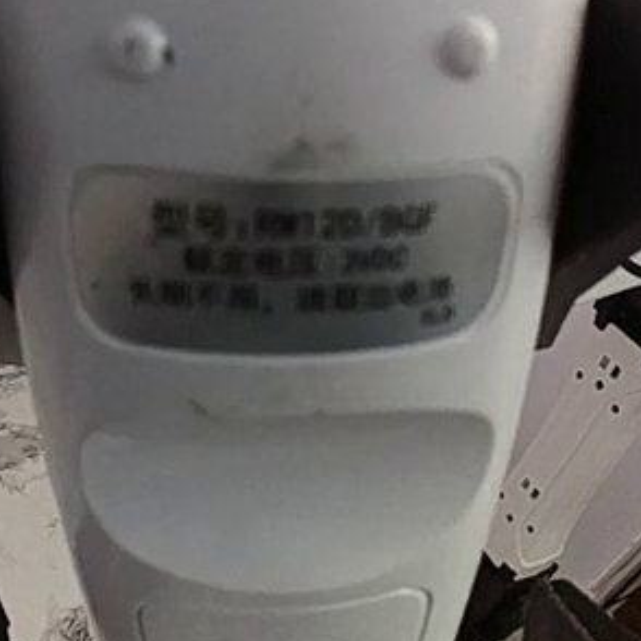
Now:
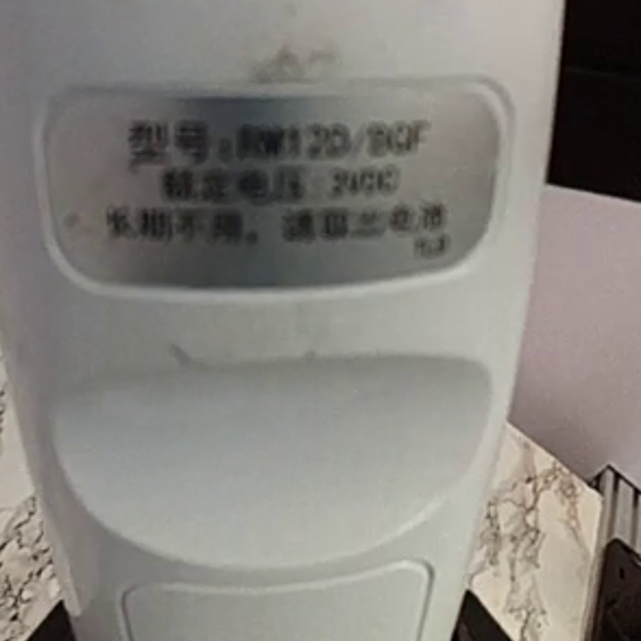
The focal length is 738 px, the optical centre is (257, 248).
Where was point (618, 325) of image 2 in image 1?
hidden
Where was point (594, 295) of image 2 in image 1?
hidden
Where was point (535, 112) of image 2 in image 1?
moved
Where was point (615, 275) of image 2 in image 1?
hidden
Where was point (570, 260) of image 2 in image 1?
hidden
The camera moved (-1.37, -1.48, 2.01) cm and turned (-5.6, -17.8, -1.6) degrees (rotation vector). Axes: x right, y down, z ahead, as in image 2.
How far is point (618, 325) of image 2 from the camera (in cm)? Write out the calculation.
Same point in image 1: hidden, so can't triangulate
Depth by eye: about 64.8 cm
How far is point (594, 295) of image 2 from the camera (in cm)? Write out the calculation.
Same point in image 1: hidden, so can't triangulate
Depth by eye: about 65.3 cm
